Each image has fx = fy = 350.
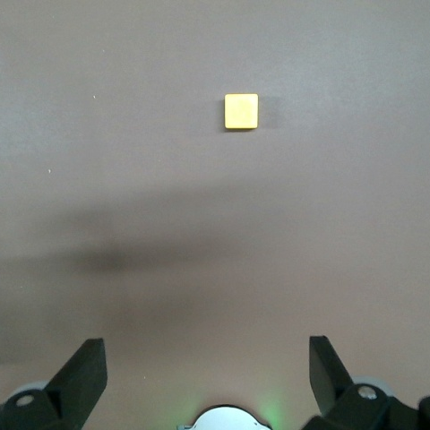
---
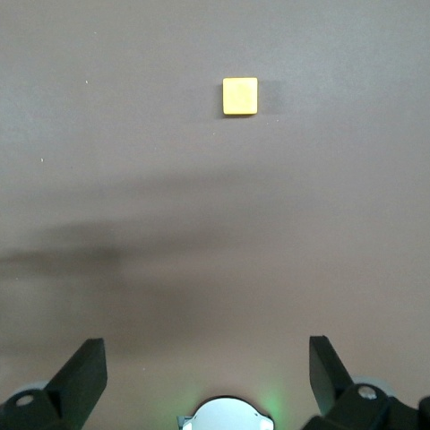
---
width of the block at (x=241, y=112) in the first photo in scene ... 5.2 centimeters.
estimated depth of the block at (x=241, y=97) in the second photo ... 50.8 centimeters.
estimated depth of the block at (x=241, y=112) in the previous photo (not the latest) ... 53.3 centimeters.
